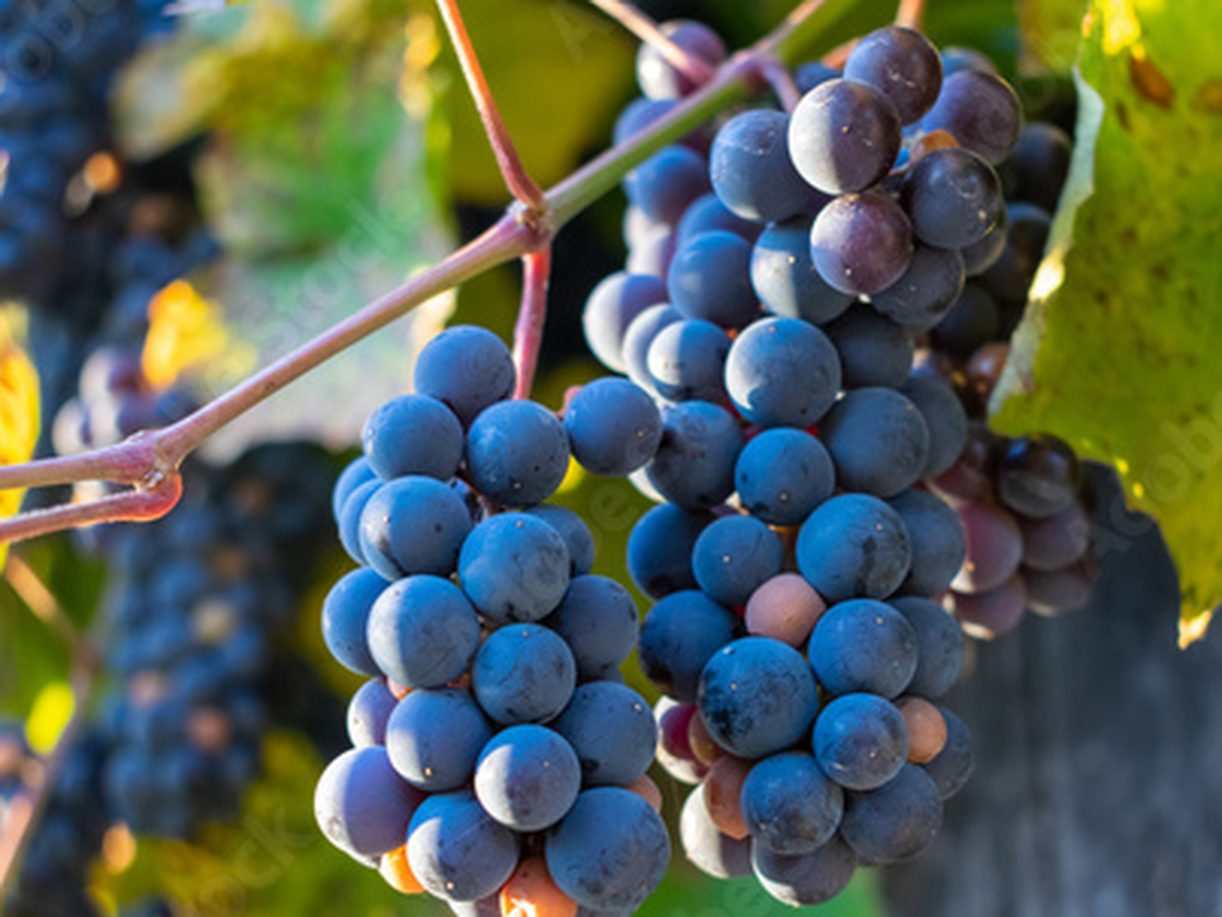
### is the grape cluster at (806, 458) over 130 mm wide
No.

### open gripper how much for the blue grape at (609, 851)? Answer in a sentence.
Width-wise, the blue grape at (609, 851) comes in at 15 mm.

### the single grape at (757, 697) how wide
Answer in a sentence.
The physical width of the single grape at (757, 697) comes out to 16 mm.

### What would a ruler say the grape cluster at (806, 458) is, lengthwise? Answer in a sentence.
The longest measurement of the grape cluster at (806, 458) is around 116 mm.

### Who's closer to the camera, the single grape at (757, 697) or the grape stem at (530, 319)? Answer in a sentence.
Checking the single grape at (757, 697) against the grape stem at (530, 319), the one with less depth is the single grape.

